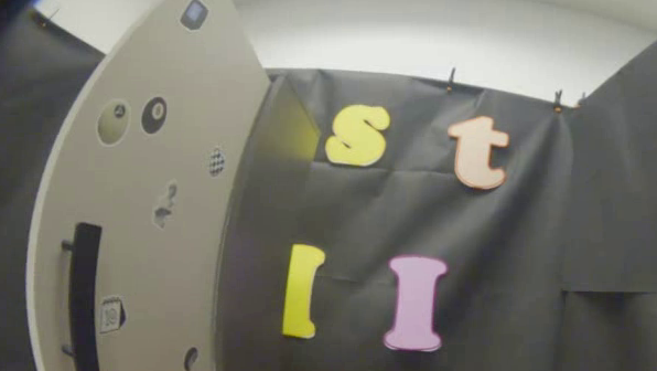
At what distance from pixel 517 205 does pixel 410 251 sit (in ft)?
1.177

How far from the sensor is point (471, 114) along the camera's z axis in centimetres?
111.6

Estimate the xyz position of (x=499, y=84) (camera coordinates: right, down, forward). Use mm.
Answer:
(622, -486, 1265)

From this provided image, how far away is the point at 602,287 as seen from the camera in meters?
0.645

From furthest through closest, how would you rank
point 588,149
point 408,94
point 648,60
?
point 408,94 > point 588,149 > point 648,60

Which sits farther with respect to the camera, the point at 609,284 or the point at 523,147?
the point at 523,147

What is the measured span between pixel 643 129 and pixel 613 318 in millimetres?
542

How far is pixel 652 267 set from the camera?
491 mm

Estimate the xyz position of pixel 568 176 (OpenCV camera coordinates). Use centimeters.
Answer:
(72.4, -6.5, 94.3)

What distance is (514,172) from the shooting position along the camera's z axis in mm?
995

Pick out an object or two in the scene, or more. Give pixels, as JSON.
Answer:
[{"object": "dark vertical handle", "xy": [85, 303]}, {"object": "shoe cabinet door", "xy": [144, 225]}]

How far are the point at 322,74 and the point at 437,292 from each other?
0.960 meters

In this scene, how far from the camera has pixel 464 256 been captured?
93.7 cm

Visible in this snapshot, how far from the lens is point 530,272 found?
87.9 cm

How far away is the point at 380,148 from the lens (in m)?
1.134

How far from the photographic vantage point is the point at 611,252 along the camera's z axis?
0.651 meters

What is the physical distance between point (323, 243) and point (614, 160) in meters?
0.863

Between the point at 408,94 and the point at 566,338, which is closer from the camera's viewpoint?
the point at 566,338
